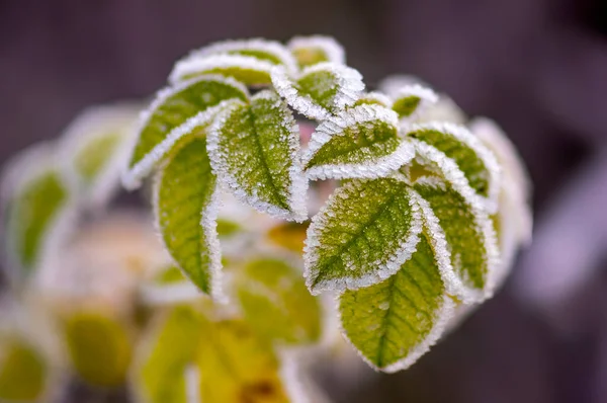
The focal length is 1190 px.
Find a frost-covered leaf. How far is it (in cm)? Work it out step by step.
Pixel: (510, 194)
Edges: (494, 122), (502, 281)
Apparent size = √((502 - 494)² + (281 - 122)²) = 159 px
True size ≈ 3.8 cm
Depth = focal length × true size / apparent size = 1190 × 3.8 / 159 = 28.4 cm
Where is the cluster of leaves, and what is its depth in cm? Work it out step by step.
Pixel: (368, 219)
Edges: (162, 91), (496, 283)
Apparent size = √((496 - 162)² + (283 - 91)²) = 385 px
True size ≈ 7.6 cm
Depth = focal length × true size / apparent size = 1190 × 7.6 / 385 = 23.5 cm
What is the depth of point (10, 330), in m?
0.365
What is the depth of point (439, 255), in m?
0.226
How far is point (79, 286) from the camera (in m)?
0.362
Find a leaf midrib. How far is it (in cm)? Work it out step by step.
Pixel: (264, 163)
Edges: (248, 107), (287, 211)
Apparent size = √((287 - 248)² + (211 - 107)²) = 111 px
True size ≈ 2.0 cm
Depth = focal length × true size / apparent size = 1190 × 2.0 / 111 = 21.4 cm
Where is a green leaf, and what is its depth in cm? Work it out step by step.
Pixel: (191, 215)
Edges: (181, 146), (203, 292)
Apparent size = √((203 - 181)² + (292 - 146)²) = 148 px
True size ≈ 3.0 cm
Depth = focal length × true size / apparent size = 1190 × 3.0 / 148 = 24.1 cm
